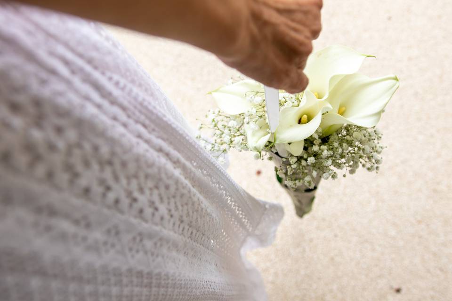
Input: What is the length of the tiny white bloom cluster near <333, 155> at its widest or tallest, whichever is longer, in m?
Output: Maybe 0.133m.
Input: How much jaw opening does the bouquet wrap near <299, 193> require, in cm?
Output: The bouquet wrap near <299, 193>: about 5.9cm.
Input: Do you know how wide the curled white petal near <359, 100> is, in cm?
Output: 6.5cm
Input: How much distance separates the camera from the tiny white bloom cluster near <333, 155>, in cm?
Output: Approximately 60.1cm.
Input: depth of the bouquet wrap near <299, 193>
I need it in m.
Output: Maybe 0.773m.
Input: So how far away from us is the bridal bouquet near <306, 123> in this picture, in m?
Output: The depth is 0.582m.
